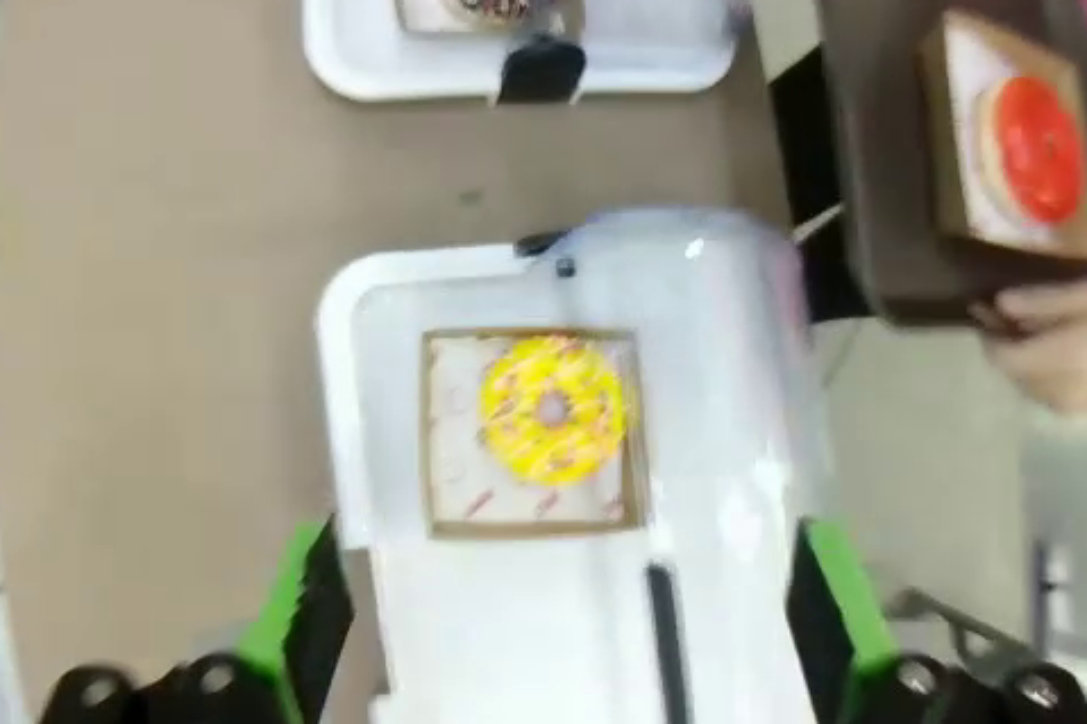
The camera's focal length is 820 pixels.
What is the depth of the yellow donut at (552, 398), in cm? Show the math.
Real size ≈ 9.2 cm
Edge pixels: (552, 337), (552, 484)
Size in the image = 484 − 337 = 147 px
Distance from the camera = focal length × real size ÷ size in the image = 820 × 9.2 ÷ 147 = 51.3 cm
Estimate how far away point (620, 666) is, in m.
0.522
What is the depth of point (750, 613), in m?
0.547
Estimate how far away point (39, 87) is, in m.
0.491
